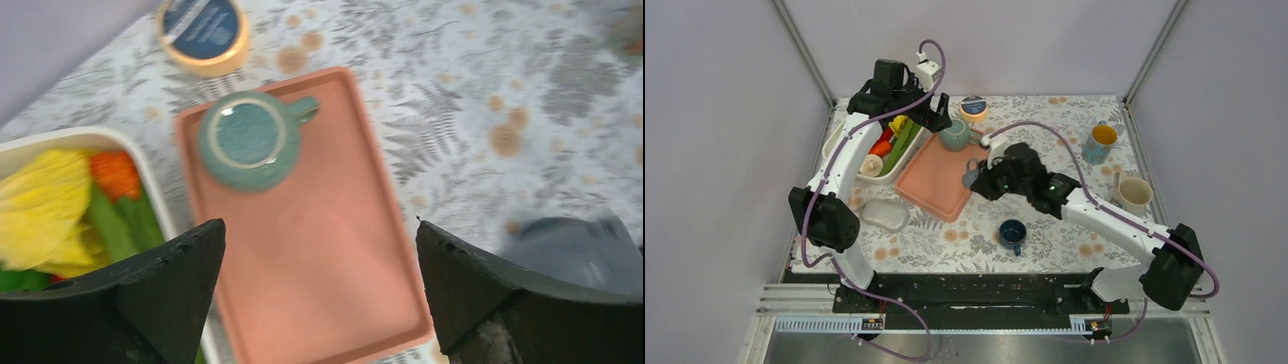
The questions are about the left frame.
- What distance separates the teal mug @ [247, 141] from the camera?
- about 317 millimeters
- Is my end effector aligned on the teal mug @ [247, 141] inside 50 millimeters? Return a boolean.
- false
